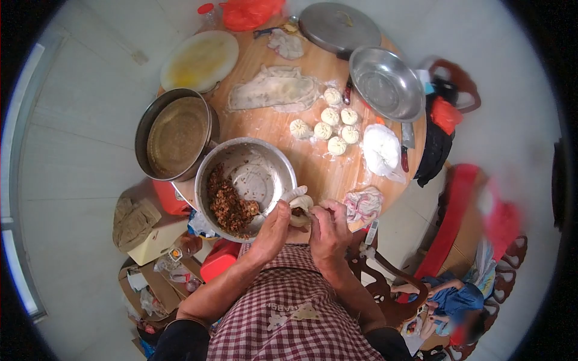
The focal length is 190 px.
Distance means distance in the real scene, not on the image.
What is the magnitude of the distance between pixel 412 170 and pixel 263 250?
0.716 meters

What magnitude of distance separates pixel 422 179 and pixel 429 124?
1.233ft

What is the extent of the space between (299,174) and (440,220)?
1541 mm

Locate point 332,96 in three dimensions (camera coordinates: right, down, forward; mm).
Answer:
(191, -338, 641)

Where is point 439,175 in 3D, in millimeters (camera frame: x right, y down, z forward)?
(1404, -78, 1213)

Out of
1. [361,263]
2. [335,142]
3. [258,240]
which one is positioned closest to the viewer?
[258,240]

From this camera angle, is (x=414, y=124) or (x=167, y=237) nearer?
(x=414, y=124)

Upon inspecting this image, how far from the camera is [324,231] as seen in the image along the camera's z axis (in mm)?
310

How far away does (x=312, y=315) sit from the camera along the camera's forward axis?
0.789 feet

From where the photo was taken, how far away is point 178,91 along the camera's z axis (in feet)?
2.063

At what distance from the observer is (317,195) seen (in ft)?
2.212

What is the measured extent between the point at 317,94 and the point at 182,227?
1.156m

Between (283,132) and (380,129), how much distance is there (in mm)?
384

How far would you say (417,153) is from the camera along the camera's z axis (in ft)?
2.159

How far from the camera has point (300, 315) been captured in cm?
23.4

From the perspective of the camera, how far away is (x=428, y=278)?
0.956 metres

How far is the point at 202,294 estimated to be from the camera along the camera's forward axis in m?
0.294

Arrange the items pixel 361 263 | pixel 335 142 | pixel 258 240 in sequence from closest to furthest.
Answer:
pixel 258 240 → pixel 335 142 → pixel 361 263

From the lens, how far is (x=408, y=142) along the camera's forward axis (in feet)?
2.155

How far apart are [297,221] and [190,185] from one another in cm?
50.5

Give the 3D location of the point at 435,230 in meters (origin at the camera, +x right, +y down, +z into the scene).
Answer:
(1.335, 0.402, 1.168)

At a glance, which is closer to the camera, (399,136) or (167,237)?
(399,136)

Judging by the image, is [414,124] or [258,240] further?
[414,124]
